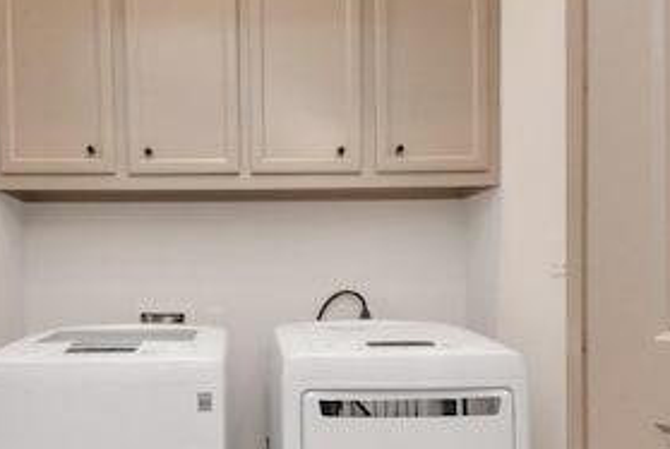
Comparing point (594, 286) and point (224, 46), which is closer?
point (594, 286)

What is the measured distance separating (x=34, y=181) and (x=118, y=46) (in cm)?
51

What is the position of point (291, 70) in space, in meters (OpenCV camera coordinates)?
(-0.16, -0.48, 2.10)

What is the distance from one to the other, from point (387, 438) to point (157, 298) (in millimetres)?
1126

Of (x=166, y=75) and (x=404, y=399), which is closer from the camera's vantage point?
(x=404, y=399)

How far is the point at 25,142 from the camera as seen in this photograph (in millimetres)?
1941

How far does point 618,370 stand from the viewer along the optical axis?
1.29 meters

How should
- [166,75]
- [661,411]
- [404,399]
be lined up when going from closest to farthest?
1. [661,411]
2. [404,399]
3. [166,75]

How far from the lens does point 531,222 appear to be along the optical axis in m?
1.92

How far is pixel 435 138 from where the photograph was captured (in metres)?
2.15

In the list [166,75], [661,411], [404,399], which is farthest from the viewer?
[166,75]

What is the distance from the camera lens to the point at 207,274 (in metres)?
2.27

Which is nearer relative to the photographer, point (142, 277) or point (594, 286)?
point (594, 286)

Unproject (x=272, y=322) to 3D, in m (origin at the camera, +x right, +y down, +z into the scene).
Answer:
(-0.24, 0.37, 2.29)

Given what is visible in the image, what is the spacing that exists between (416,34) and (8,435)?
169 cm

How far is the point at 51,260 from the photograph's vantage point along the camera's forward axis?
2.17 m

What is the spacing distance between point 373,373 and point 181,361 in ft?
1.48

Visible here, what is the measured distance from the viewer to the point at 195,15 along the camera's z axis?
81.1 inches

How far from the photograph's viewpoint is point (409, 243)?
7.83 feet

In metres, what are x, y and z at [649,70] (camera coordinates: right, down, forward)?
(0.57, -0.27, 1.29)

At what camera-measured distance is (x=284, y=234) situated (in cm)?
232

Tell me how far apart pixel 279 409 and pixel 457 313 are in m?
1.02

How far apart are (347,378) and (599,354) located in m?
0.53
